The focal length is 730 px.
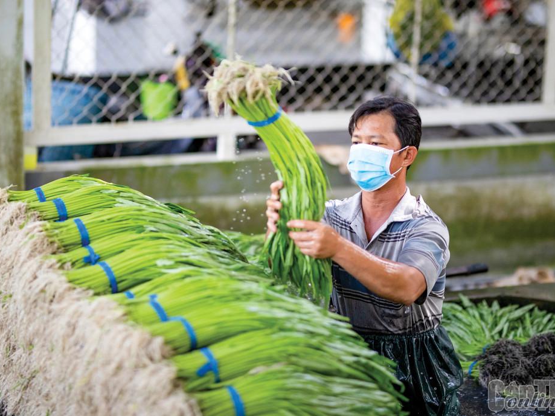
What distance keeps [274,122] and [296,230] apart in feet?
1.17

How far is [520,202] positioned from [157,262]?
498cm

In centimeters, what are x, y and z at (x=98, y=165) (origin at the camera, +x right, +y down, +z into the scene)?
(-134, -32, 546)

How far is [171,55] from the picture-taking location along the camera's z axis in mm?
6566

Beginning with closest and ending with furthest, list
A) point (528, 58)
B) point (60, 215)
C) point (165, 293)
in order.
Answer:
1. point (165, 293)
2. point (60, 215)
3. point (528, 58)

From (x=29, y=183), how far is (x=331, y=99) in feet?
11.0

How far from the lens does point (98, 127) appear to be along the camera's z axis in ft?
17.8

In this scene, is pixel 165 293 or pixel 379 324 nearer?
pixel 165 293

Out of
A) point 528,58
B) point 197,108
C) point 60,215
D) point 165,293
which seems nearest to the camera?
point 165,293

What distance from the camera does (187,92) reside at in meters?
6.16

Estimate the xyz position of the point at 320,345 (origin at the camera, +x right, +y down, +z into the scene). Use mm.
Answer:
(121, 384, 2039)

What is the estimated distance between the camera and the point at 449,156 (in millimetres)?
6252

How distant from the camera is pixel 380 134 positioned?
2657 millimetres

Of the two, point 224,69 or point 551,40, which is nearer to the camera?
point 224,69

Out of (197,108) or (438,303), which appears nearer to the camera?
(438,303)

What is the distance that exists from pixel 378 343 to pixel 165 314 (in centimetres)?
103

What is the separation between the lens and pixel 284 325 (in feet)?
6.66

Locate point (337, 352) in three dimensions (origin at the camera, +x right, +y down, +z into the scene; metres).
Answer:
(0.17, 0.41, 2.07)

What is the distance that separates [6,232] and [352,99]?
545 cm

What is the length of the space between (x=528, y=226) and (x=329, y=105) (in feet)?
7.29

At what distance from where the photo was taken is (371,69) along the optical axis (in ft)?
25.5

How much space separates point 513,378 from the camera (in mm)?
3429

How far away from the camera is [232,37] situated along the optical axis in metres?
5.72
